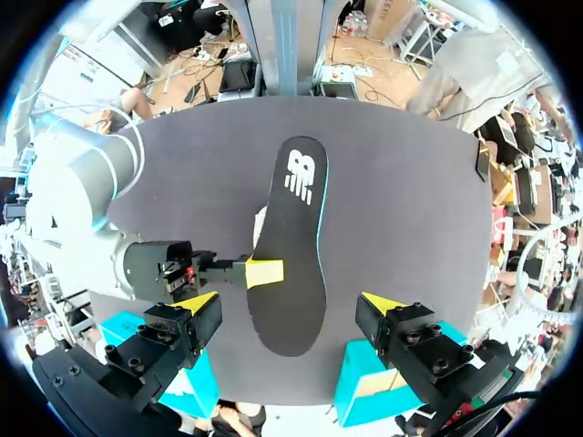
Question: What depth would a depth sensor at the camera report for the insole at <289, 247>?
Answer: 19.6 cm

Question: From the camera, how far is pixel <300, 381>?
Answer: 44.4 cm

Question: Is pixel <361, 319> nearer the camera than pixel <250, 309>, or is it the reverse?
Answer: pixel <361, 319>

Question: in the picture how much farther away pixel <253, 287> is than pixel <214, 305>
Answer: 10.7 cm

